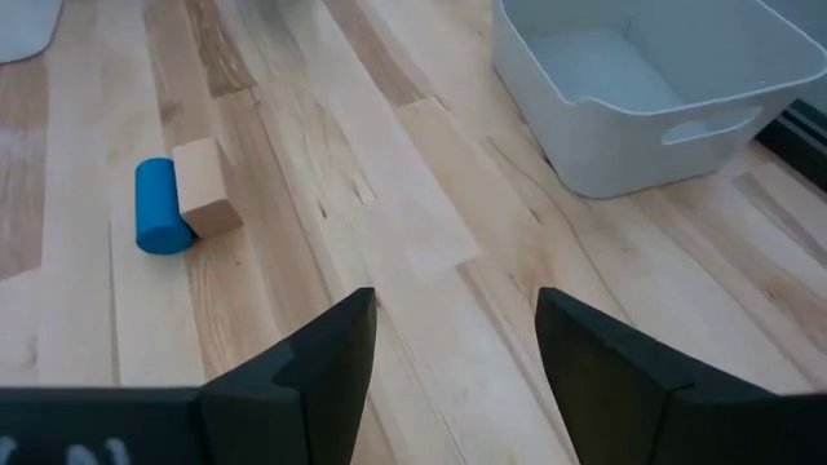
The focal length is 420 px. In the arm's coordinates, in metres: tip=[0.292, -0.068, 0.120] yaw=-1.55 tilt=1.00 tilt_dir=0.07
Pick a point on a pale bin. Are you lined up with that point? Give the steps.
Pale bin: pixel (648, 89)
Where the gripper would land if it went straight down: (457, 421)
Error right in the picture ~ 0.165 m
Error up in the picture ~ 0.244 m
Picture right, in the arm's axes = (cos(yaw), sin(yaw)) = (cos(-1.55), sin(-1.55)) = (0.021, -1.000)
Picture up, in the arm's axes = (-sin(yaw), cos(yaw)) = (1.000, 0.021)
Move = error right * picture right + error up * picture up = 0.165 * (0.021, -1.000) + 0.244 * (1.000, 0.021) = (0.247, -0.160) m
Goal = tip + move = (0.292, -0.068) + (0.247, -0.160) = (0.539, -0.228) m
Length of the move = sqrt(0.247**2 + (-0.160)**2) = 0.294 m
Lined up (within 0.02 m)? 0.294 >= 0.02, so no
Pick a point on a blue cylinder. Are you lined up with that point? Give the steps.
Blue cylinder: pixel (158, 206)
Where the gripper would land if it went straight down: (457, 421)
Error right in the picture ~ -0.180 m
Error up in the picture ~ 0.118 m
Picture right, in the arm's axes = (cos(yaw), sin(yaw)) = (cos(-1.55), sin(-1.55)) = (0.021, -1.000)
Picture up, in the arm's axes = (-sin(yaw), cos(yaw)) = (1.000, 0.021)
Move = error right * picture right + error up * picture up = -0.180 * (0.021, -1.000) + 0.118 * (1.000, 0.021) = (0.114, 0.182) m
Goal = tip + move = (0.292, -0.068) + (0.114, 0.182) = (0.406, 0.114) m
Length of the move = sqrt(0.114**2 + 0.182**2) = 0.215 m
Lined up (within 0.02 m)? 0.215 >= 0.02, so no
